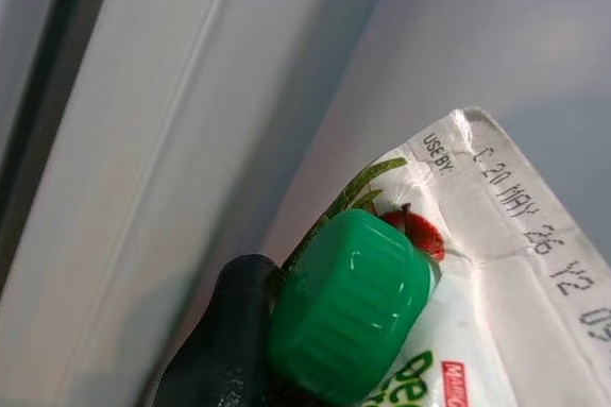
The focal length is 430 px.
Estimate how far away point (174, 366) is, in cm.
6.5
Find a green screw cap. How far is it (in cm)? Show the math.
Location: (356, 290)
Endpoints: (300, 385), (394, 228)
Apparent span = √((394 − 300)² + (385 − 228)²) = 183 px
Real span ≈ 2.8 cm
Depth = focal length × real span / apparent span = 430 × 2.8 / 183 = 6.6 cm
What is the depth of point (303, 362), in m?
0.06
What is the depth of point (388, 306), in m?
0.06
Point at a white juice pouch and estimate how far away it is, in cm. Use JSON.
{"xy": [512, 314], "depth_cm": 6.3}
